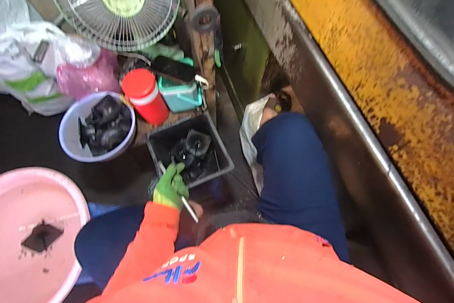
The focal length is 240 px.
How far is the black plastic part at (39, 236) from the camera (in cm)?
75.5
